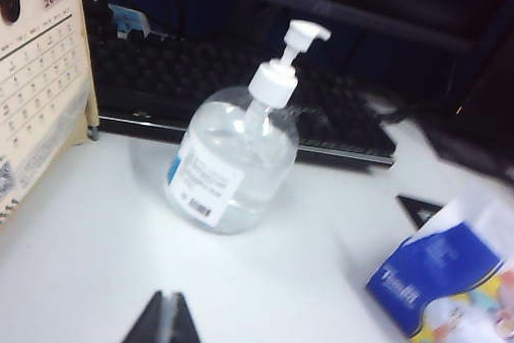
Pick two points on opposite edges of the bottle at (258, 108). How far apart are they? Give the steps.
Physical size ≈ 16.8 cm
Endpoints: (200, 225), (303, 20)
Size in pixels = sqrt((303 - 200)^2 + (225 - 20)^2) = 229 px
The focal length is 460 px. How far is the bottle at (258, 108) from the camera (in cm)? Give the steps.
Distance from the camera = focal length * physical size / size in pixels = 460 * 16.8 / 229 = 33.7 cm
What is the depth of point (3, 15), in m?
0.24
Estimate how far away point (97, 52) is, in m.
0.44
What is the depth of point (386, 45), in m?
0.73
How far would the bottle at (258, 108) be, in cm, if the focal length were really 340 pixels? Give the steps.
Distance from the camera = focal length * physical size / size in pixels = 340 * 16.8 / 229 = 24.9 cm
